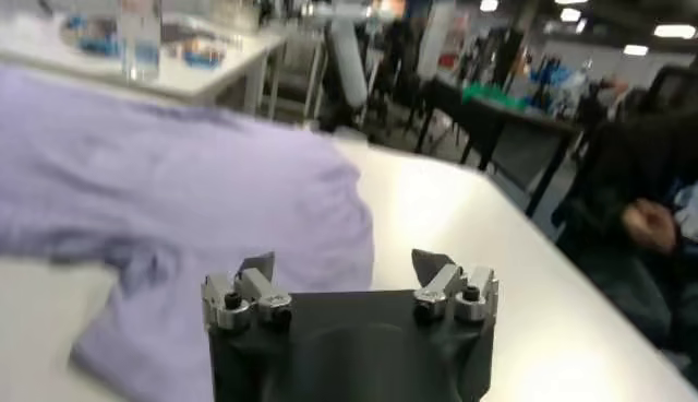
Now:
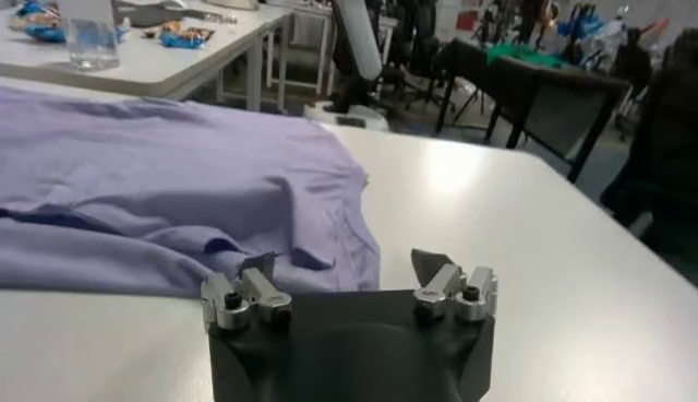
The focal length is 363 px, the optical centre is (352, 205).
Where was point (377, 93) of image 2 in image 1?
[361, 118]
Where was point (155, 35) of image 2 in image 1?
[178, 51]
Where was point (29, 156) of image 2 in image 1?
[124, 140]
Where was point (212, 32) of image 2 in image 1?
[223, 51]
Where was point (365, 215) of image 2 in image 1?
[353, 198]
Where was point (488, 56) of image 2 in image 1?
[462, 95]
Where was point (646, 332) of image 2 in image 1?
[520, 274]
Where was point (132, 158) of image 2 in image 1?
[192, 148]
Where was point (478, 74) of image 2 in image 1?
[453, 110]
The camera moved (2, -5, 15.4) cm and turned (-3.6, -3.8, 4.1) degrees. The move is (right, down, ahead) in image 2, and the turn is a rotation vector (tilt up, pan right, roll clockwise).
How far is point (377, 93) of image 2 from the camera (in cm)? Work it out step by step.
Match in image 1: (361, 118)
Lens distortion: small
With the camera's turn undone = (361, 118) rotated by (3.6, 3.8, -4.1) degrees = (378, 92)
Parallax in x = 378 - 377 = 1 px, too small to triangulate
Estimated depth ≈ 373.7 cm
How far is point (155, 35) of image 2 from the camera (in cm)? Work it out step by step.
Match in image 1: (178, 51)
Lens distortion: small
With the camera's turn undone = (178, 51) rotated by (3.6, 3.8, -4.1) degrees = (191, 41)
Parallax in x = 191 - 155 = 36 px
Pixels from centre = 191 - 352 = -161 px
Depth = (focal length * move right - pixels from centre * move ahead) / parallax = (363 * 2 - (-161) * 15.4) / 36 = (726 - (-2479.4)) / 36 = 3205.4 / 36 = 89.0 cm
